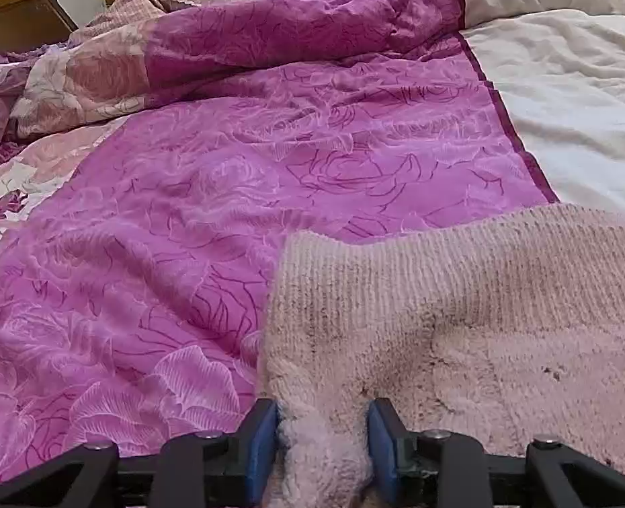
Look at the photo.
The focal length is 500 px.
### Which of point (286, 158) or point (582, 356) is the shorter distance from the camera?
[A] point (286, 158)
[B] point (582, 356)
[B] point (582, 356)

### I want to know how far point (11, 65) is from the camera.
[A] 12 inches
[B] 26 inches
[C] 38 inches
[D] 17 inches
[B] 26 inches

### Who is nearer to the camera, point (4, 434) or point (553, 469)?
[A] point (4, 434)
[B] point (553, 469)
[B] point (553, 469)

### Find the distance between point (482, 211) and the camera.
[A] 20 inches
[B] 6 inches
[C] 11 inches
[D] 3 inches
[C] 11 inches

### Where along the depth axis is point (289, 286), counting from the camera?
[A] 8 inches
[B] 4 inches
[A] 8 inches

